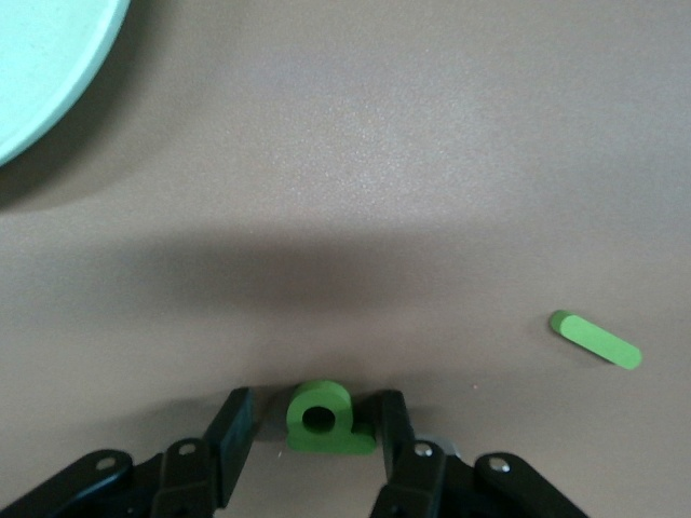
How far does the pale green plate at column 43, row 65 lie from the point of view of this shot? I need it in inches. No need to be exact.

roughly 5in

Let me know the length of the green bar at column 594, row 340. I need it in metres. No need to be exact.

roughly 0.03m

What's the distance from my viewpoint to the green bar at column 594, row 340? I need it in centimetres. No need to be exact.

roughly 15cm

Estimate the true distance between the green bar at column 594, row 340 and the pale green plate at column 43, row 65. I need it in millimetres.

roughly 204mm

